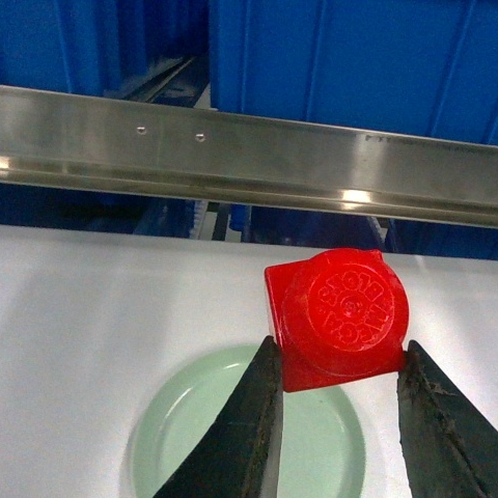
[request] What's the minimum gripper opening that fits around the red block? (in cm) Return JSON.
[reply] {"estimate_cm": 3.2}
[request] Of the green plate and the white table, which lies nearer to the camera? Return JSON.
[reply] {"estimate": "green plate"}
